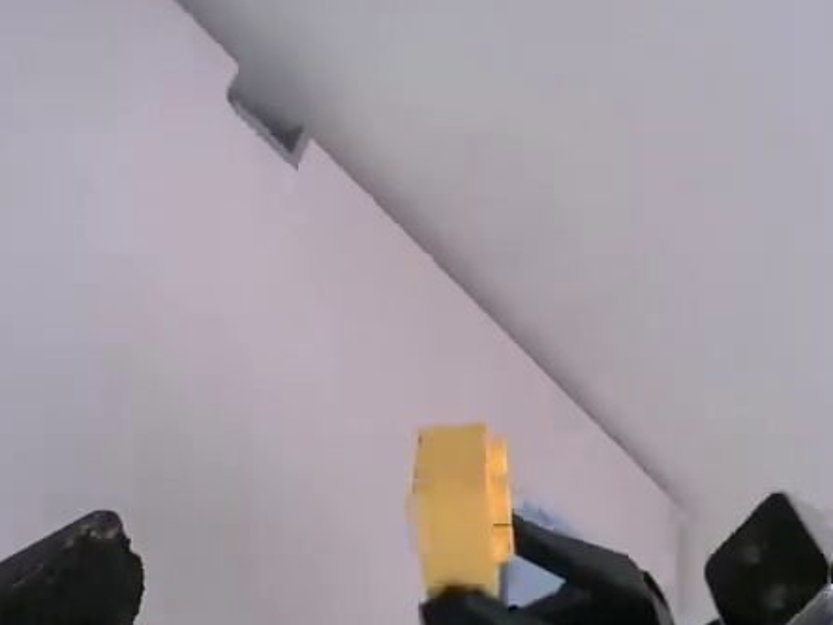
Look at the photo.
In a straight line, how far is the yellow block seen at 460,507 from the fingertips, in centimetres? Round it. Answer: About 9 cm.
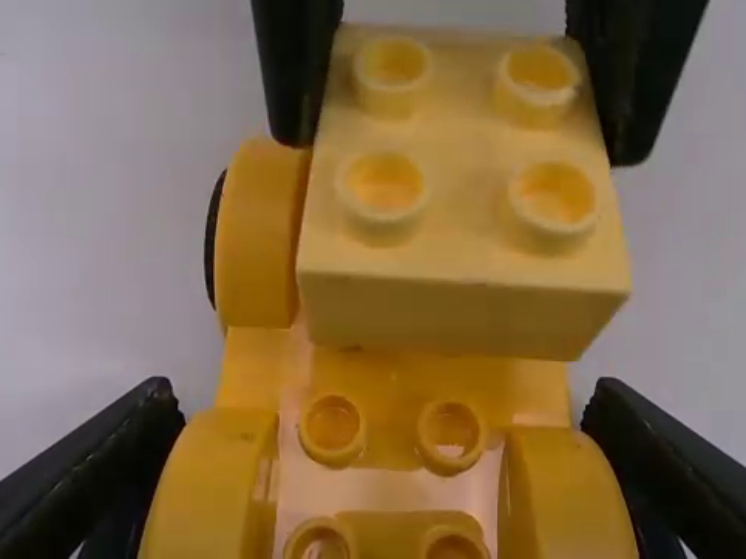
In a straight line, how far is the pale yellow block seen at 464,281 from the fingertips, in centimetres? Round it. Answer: About 4 cm.
